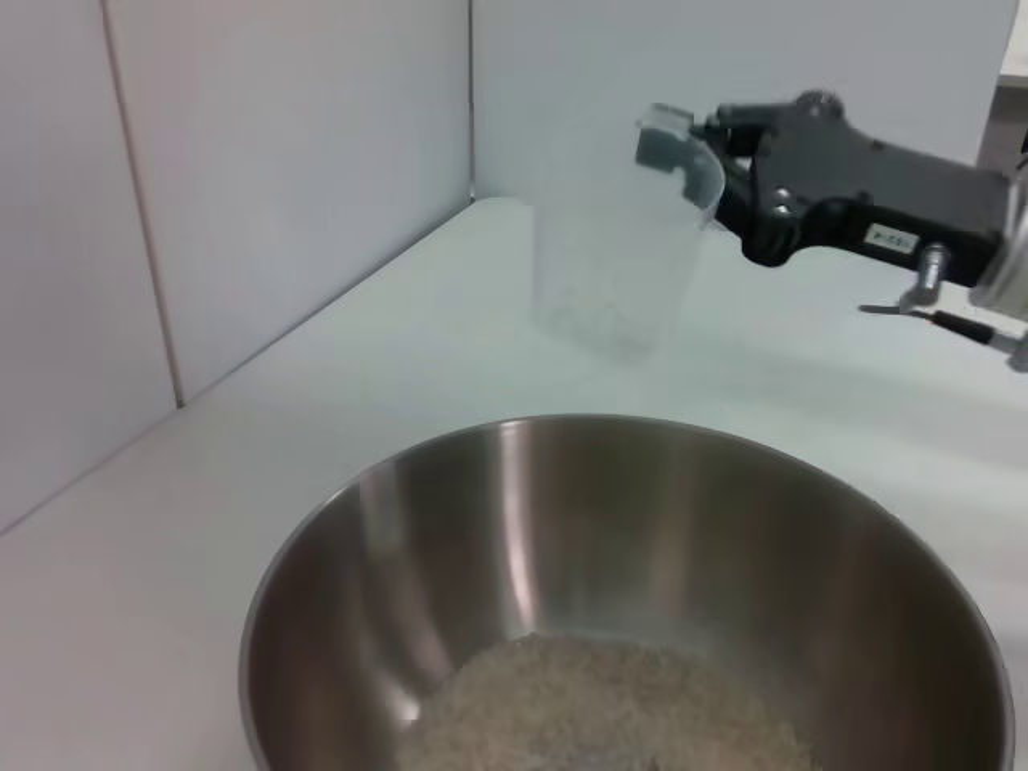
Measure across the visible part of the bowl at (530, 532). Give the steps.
Actual size ≈ 21.9 cm
Edges: (256, 593), (966, 593)
Size in pixels = 966 − 256 = 710 px
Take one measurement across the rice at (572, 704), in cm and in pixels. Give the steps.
Actual size ≈ 12.5 cm
Edges: (428, 704), (763, 704)
Size in pixels = 763 − 428 = 335 px
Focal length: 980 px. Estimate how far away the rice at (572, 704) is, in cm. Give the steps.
Distance = focal length × actual size ÷ size in pixels = 980 × 12.5 ÷ 335 = 36.6 cm
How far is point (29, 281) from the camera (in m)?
0.44
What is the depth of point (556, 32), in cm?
76.9
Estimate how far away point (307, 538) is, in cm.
32.9
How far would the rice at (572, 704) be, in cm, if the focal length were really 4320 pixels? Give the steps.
Distance = focal length × actual size ÷ size in pixels = 4320 × 12.5 ÷ 335 = 161.2 cm
